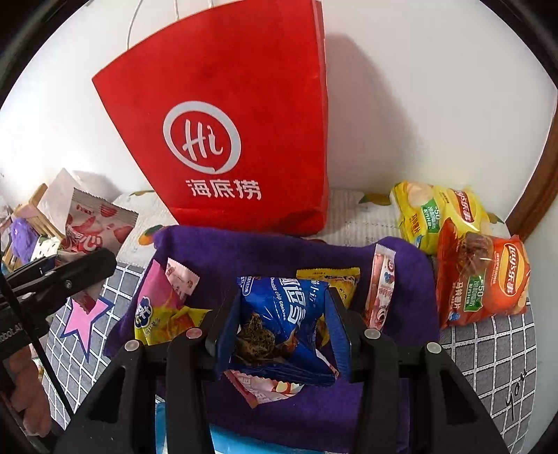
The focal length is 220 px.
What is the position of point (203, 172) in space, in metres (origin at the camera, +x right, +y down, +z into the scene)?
(-0.085, -0.070, 0.210)

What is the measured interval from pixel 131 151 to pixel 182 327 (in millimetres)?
211

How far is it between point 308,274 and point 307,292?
12.6cm

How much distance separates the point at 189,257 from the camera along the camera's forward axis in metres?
0.263

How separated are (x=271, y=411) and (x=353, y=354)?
0.164 metres

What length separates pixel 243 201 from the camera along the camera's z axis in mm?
237

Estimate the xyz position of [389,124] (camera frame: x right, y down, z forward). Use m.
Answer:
(0.146, -0.155, 0.239)

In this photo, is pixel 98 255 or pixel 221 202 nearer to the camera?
pixel 98 255

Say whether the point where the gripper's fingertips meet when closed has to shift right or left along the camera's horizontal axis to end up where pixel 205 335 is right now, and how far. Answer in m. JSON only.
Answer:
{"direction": "left", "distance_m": 0.031}

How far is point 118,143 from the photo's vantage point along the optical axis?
1.029 ft

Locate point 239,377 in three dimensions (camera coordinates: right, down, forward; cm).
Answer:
(-3.5, 11.0, 14.1)

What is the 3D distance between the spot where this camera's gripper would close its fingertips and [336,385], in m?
0.128

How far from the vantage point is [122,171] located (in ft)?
1.239

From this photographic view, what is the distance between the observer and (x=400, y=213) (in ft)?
0.849

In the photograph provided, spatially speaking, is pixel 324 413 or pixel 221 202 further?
pixel 221 202

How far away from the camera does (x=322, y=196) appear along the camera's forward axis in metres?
0.221

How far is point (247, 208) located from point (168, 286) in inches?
4.89

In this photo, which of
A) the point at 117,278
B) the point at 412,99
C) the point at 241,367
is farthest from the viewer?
the point at 117,278

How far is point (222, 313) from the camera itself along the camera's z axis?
89 millimetres

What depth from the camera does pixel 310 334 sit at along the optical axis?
0.102m

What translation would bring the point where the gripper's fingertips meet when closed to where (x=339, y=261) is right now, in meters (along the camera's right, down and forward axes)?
(0.062, -0.010, 0.103)

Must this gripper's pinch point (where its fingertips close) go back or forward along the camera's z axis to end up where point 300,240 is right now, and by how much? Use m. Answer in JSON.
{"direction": "forward", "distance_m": 0.112}

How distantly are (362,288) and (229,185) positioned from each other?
0.183m

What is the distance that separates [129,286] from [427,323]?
387 millimetres

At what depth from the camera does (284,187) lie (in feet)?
0.686

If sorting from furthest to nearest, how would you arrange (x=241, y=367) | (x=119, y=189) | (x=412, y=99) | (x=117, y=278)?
(x=119, y=189) > (x=117, y=278) > (x=412, y=99) > (x=241, y=367)
